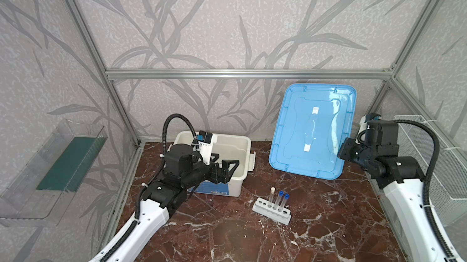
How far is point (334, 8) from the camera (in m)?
0.81
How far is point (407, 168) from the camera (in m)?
0.49
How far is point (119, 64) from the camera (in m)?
0.96
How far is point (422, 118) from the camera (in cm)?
80.4
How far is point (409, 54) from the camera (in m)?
0.89
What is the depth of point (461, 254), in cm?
70.2
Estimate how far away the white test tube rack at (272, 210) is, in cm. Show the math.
Actual size ~ 16.5 cm
Opposite edges: (253, 202), (291, 218)
Size in the image = sqrt((291 - 253)**2 + (218 - 202)**2) = 41 px
Focal length ~ 230 px
Distance from the camera = focal length * actual size / size in the image = 230 * 16.5 / 41 = 92.6 cm
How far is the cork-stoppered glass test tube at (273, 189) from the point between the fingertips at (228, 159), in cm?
23.4
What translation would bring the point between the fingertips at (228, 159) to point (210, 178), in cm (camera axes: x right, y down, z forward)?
-4.8, 5.7, -7.4
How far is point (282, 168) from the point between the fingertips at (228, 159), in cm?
21.0
